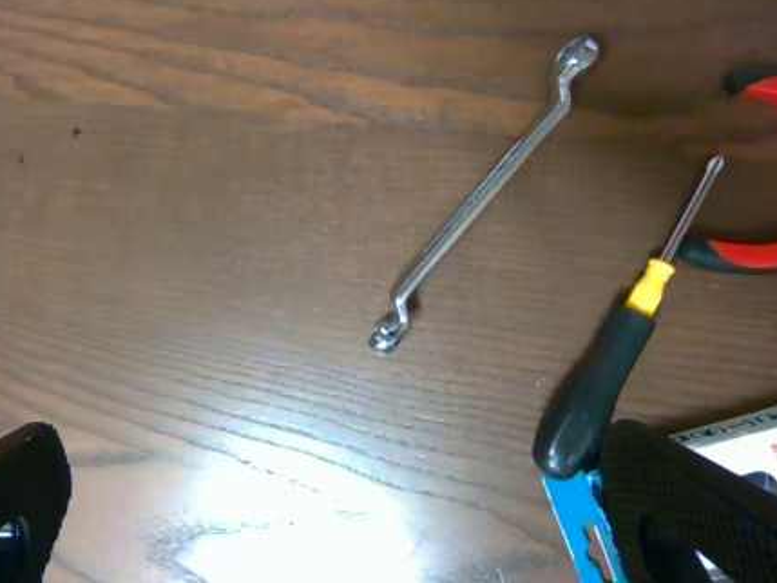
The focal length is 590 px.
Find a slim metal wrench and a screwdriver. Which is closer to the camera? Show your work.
Slim metal wrench: at (484, 200), depth ≈ 26.7 cm
Screwdriver: at (618, 357), depth ≈ 23.8 cm
Depths: 23.8 < 26.7
Closer: screwdriver
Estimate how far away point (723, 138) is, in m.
0.24
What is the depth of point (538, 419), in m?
0.26
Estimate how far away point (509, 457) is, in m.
0.26
